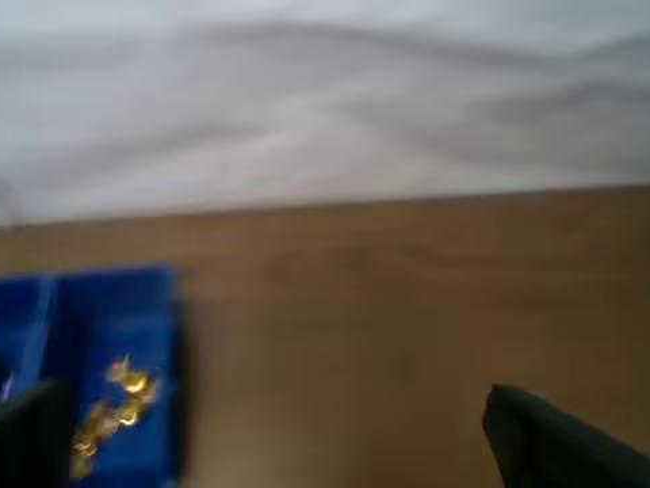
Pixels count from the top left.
Along the viewing direction, how far away is point <283, 320> (cm)? No need to be exact. Reply in plain English.
41 cm, roughly.
Along the viewing direction, how far away is point <98, 161> (cm)? No need to be exact. Reply in plain English.
40 cm, roughly.
Along the viewing direction, how far away is point <482, 275> (cm)? No need to be exact. Reply in plain English.
46 cm, roughly.
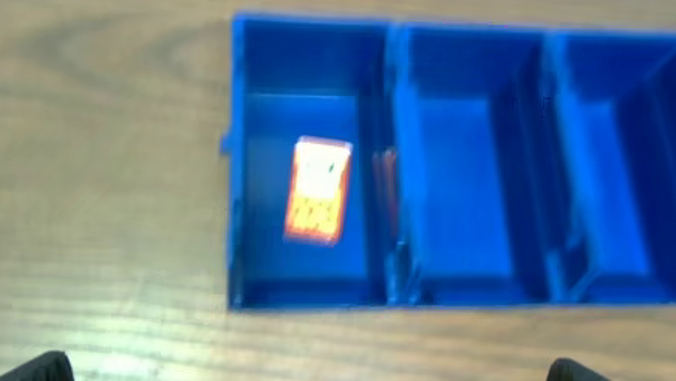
Along the viewing direction, how far away is point <406, 42> (cm)? No need to be exact. Reply in plain English.
31 cm, roughly.
Along the viewing direction, how far away is point <197, 271> (cm)? No need to be exact. Reply in plain English.
32 cm, roughly.
Along the viewing direction, how far away is point <288, 307> (cm)? No need to be exact. Reply in plain English.
30 cm, roughly.
